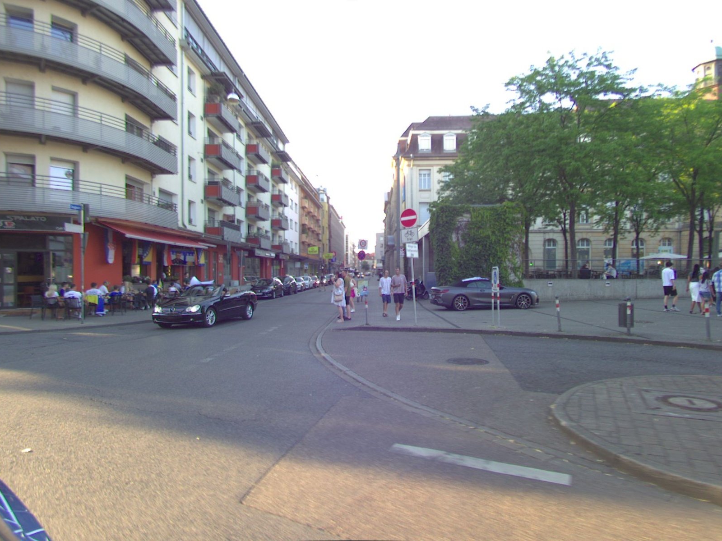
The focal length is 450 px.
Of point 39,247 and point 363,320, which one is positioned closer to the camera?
point 363,320

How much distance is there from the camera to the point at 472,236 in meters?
23.1

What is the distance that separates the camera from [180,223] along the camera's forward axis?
27.1 meters

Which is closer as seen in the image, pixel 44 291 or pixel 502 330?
pixel 502 330

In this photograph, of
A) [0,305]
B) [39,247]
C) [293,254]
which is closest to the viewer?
[0,305]

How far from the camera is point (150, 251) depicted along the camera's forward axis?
23311mm

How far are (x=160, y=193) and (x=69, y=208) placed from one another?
8.24 meters

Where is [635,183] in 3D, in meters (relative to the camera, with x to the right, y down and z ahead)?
(13.37, -4.14, 22.12)

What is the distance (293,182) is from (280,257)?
1911 centimetres

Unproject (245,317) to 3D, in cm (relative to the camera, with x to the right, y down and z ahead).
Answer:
(-420, 166, 1630)

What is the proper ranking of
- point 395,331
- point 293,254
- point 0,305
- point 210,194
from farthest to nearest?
point 293,254 > point 210,194 > point 0,305 > point 395,331

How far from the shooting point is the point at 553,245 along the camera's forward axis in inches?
2437

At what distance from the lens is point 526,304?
1967cm

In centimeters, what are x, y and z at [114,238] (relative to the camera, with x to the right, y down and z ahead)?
(-1109, -141, 2013)

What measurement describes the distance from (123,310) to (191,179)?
11864mm

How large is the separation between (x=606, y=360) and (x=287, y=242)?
5586 cm

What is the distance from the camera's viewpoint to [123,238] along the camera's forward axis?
846 inches

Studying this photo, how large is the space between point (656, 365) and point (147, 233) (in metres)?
22.1

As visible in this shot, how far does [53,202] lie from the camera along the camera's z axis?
16.9 metres

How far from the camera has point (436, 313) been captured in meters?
19.3

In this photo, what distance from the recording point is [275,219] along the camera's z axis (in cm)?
5412

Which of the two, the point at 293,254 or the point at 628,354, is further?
the point at 293,254

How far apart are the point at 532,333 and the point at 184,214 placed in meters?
22.5
